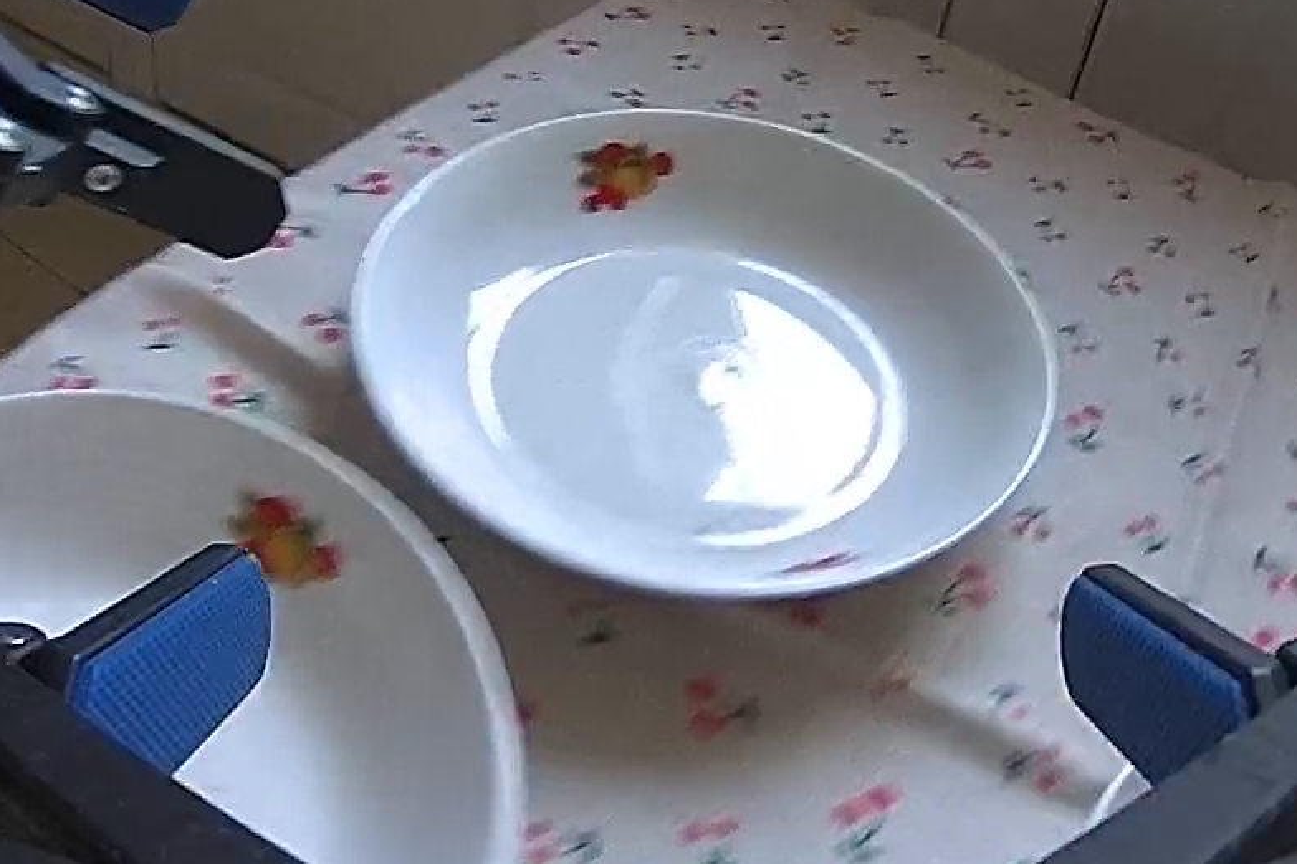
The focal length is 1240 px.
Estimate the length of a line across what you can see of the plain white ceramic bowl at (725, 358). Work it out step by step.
Actual size ≈ 18.0 cm
Edge pixels: (359, 269), (1043, 440)
Size in pixels = √((1043 - 359)² + (440 - 269)²) = 705 px
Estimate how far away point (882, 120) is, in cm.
46.4
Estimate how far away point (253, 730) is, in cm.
23.7
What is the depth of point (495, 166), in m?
0.363
